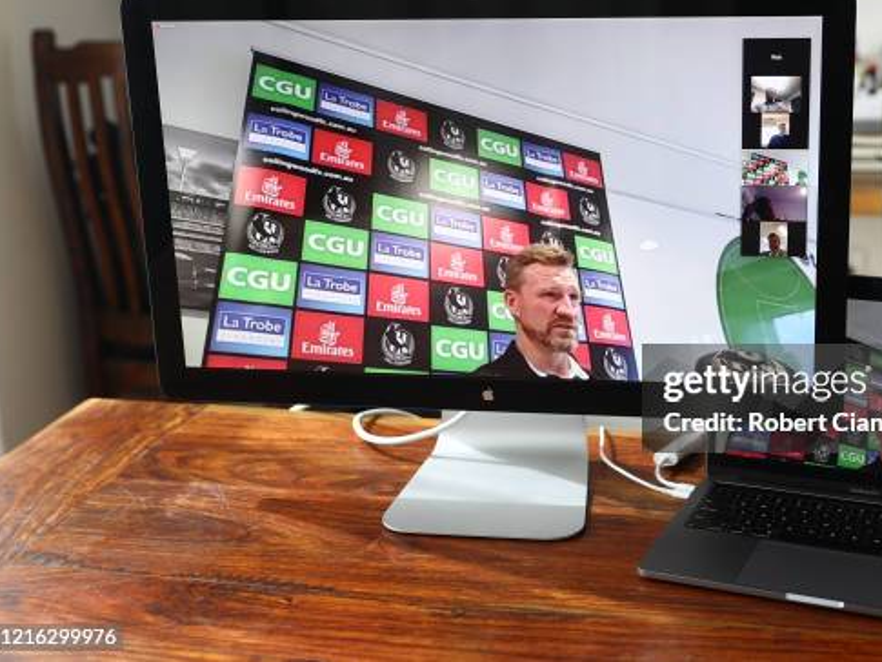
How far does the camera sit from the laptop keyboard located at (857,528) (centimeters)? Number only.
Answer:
164.9
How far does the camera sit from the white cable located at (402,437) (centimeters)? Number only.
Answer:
189.7
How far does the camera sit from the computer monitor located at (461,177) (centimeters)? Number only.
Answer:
172.0
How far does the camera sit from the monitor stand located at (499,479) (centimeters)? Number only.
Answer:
179.0
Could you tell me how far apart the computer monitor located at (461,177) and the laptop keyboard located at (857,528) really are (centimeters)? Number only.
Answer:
45.1
